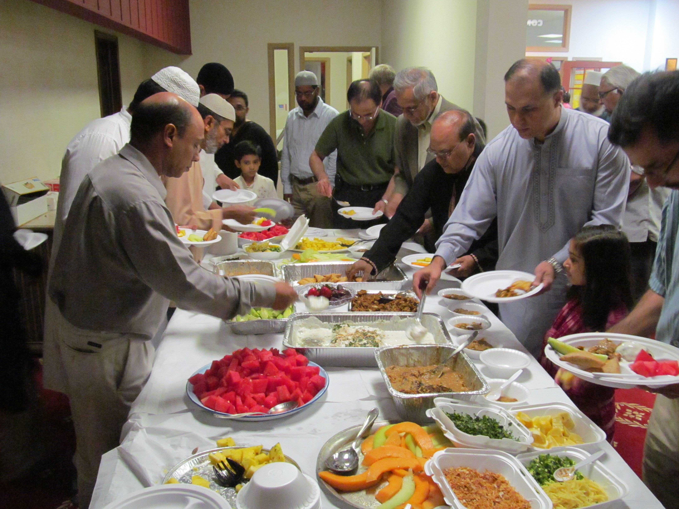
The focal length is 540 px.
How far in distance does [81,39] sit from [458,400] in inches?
184

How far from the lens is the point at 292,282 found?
2.45 meters

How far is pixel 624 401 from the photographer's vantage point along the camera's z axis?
297 cm

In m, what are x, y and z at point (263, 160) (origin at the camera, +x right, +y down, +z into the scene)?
(-0.71, -0.88, 5.09)

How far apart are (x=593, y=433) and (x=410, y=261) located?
1494 mm

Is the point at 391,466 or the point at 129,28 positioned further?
the point at 129,28

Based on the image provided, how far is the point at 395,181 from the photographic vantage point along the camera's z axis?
3.78 meters

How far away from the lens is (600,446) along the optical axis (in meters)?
1.22

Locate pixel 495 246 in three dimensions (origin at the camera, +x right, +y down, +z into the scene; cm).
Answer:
(73, -4, 255)

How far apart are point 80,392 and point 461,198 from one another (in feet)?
5.55

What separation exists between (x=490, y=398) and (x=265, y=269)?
1.34 meters

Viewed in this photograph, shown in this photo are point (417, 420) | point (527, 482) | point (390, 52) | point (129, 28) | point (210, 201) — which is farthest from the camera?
point (390, 52)

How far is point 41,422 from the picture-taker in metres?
1.27

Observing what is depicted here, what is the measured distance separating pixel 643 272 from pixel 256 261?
2.61 meters

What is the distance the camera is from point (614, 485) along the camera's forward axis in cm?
107

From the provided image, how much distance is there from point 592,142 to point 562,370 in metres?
1.03

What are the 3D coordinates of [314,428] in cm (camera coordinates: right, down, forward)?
(-6, 43, 134)

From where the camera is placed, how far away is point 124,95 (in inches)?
233

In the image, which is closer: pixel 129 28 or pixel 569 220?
pixel 569 220

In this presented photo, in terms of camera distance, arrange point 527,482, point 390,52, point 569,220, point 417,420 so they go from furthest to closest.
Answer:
point 390,52, point 569,220, point 417,420, point 527,482

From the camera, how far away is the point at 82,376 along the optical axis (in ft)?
5.58

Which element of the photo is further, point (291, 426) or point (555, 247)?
point (555, 247)

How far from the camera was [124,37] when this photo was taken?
5.96 m
